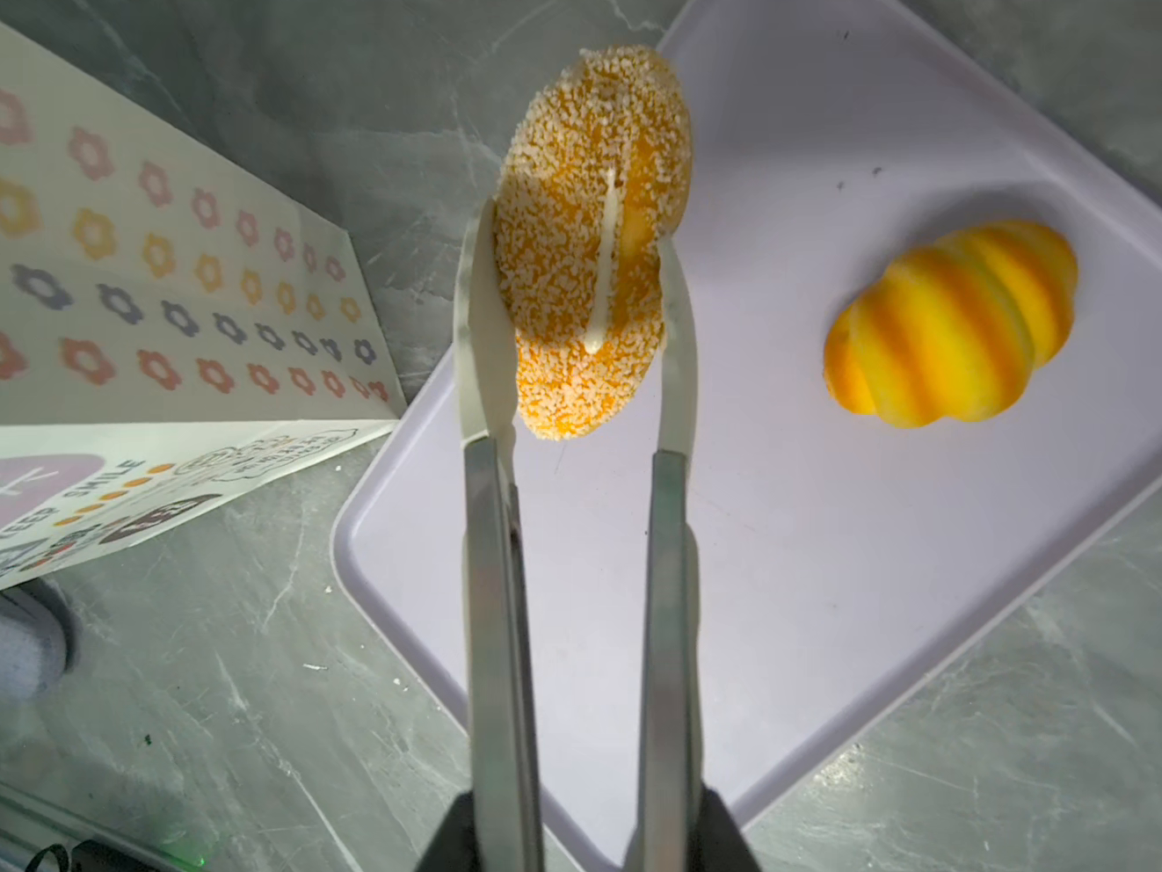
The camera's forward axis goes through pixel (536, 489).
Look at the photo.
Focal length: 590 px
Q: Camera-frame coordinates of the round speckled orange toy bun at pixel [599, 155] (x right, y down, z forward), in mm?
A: (4, -77, 148)
